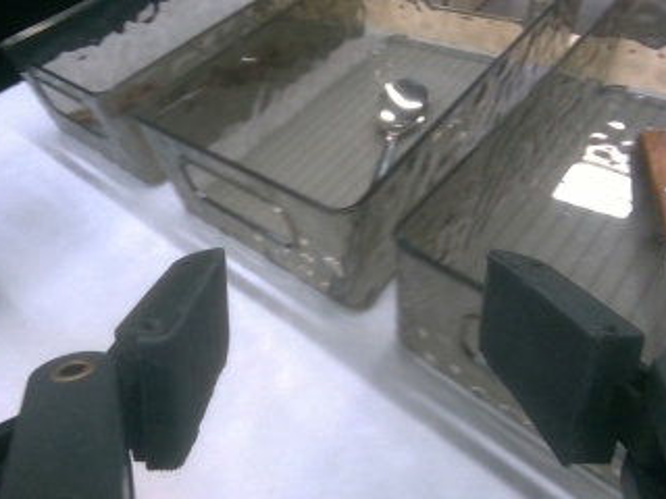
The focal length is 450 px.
[request] What's the depth to the white table seen at column 7, row 238? Answer in a sentence.
[reply] I'd say 30.6cm.
[request] Given the point at column 59, row 348 and the point at column 186, row 246, return the one closer to the camera. Tell me briefly.
[reply] Looks like the point at column 59, row 348.
[request] Would you say the point at column 552, row 50 or the point at column 452, row 94 is farther from the camera? Answer in a sentence.
[reply] The more distant is the point at column 452, row 94.
